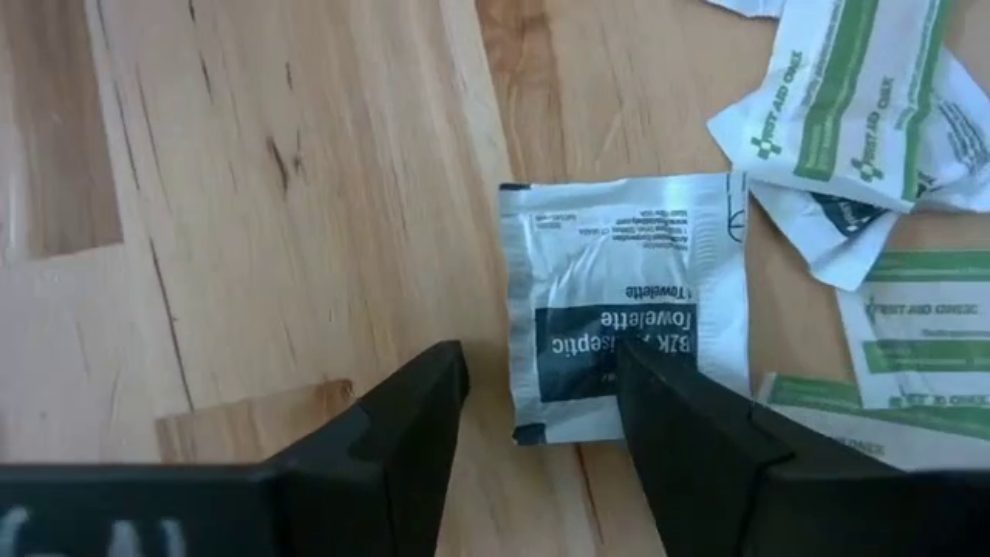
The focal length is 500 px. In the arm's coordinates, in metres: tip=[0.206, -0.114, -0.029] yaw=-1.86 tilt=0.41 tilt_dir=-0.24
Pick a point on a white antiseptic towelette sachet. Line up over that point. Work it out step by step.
White antiseptic towelette sachet: at (628, 307)
Spot straight below the gripper: (544, 369)
Offset right in the image ≈ 0.015 m
Offset up in the image ≈ 0.013 m
Image right, in the arm's axes = (cos(yaw), sin(yaw)) = (cos(-1.86), sin(-1.86)) = (-0.285, -0.958)
Image up, in the arm's axes = (-sin(yaw), cos(yaw)) = (0.958, -0.285)
Move = offset right × image right + offset up × image up = 0.015 × (-0.285, -0.958) + 0.013 × (0.958, -0.285) = (0.008, -0.018) m
New position = tip + move = (0.206, -0.114) + (0.008, -0.018) = (0.214, -0.132) m
Distance to move = √(0.008² + (-0.018)²) = 0.01970 m
Already lined up (within 0.02 m)? 0.01970 < 0.02, so yes
